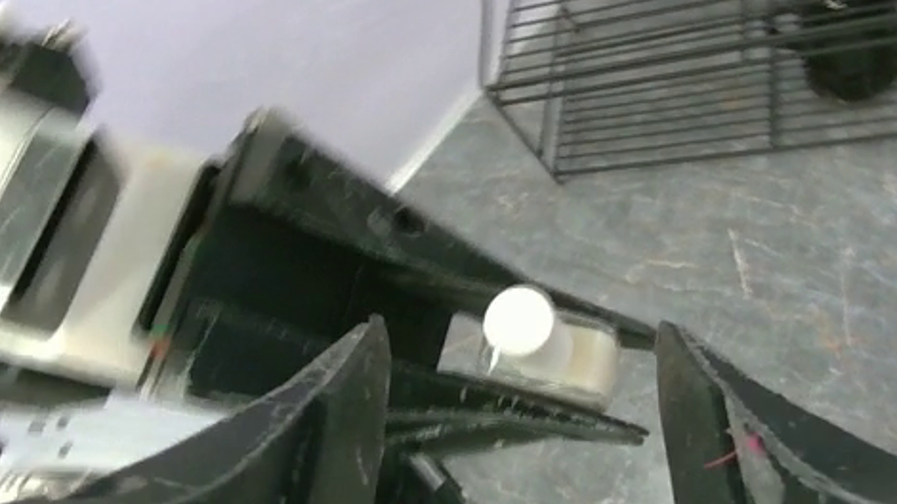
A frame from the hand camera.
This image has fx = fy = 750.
In a straight line, how far is the round white cap from the fingertips? Give it in centimetres.
=> The round white cap is located 1.8 cm from the end effector's fingertips.
Where is the bottle at column 542, row 348 left-right relative to the gripper fingers, and how far? Give it in centimetres.
=> The lateral offset of the bottle at column 542, row 348 from the gripper fingertips is 0.4 cm to the right.
Estimate the distance between the camera and the bottle at column 542, row 348. Give it in centimetres.
=> In this image, the depth of the bottle at column 542, row 348 is roughly 17.0 cm.
